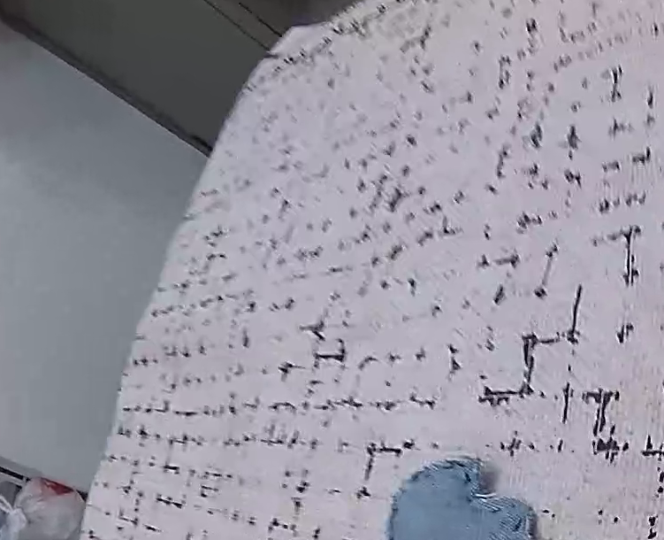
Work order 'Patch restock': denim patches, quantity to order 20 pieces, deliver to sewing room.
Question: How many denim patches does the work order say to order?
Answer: 20 pieces

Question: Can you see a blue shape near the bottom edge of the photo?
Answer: Yes, there is a blue shape near the bottom edge.

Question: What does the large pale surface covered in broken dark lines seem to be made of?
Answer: It seems to be made of woven fabric.

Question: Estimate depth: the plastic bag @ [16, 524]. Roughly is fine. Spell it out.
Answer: forty-nine inches

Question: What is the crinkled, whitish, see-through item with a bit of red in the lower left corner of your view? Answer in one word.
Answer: Bag

